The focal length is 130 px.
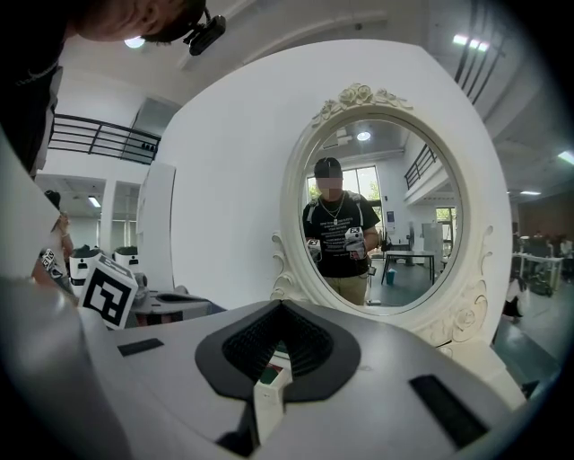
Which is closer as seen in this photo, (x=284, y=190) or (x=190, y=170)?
(x=284, y=190)

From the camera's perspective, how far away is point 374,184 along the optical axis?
0.328 m

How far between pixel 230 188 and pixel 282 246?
0.378 metres

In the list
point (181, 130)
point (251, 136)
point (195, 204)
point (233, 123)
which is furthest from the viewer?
point (181, 130)

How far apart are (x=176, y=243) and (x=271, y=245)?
38.89 inches

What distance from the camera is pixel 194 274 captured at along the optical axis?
0.780m

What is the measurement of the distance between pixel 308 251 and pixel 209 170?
2.338 feet

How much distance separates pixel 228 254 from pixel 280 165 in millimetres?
427

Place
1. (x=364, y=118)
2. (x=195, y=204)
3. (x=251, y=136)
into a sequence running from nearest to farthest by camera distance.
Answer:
(x=364, y=118) < (x=251, y=136) < (x=195, y=204)

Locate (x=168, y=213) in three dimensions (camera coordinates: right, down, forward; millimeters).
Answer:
(-1073, -177, 1031)

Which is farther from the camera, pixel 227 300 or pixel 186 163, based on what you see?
pixel 186 163

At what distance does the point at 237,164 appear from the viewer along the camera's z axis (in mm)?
554

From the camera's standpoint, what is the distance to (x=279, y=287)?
0.417m

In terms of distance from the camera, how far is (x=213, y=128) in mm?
720

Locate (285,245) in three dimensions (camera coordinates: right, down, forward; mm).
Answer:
(6, 39, 393)

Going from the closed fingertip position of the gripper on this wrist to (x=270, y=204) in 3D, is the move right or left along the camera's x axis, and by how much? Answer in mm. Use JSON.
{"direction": "left", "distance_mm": 38}

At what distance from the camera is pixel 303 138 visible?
361 millimetres

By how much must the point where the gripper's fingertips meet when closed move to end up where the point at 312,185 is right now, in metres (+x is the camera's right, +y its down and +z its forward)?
(0.094, -0.194, 0.284)

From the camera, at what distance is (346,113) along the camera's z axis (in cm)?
29.9

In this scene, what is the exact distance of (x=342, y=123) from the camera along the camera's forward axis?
32.7 centimetres

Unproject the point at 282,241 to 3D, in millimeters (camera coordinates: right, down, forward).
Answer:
(-5, 26, 401)

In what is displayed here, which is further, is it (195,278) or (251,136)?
(195,278)

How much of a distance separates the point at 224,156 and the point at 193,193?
37.1 centimetres

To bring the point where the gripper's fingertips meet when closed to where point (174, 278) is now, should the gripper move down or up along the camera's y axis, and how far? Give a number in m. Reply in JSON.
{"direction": "down", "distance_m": 0.375}

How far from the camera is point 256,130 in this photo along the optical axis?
1.650ft

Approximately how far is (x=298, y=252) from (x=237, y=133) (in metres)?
0.646

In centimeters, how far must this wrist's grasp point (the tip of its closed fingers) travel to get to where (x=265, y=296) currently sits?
41.6
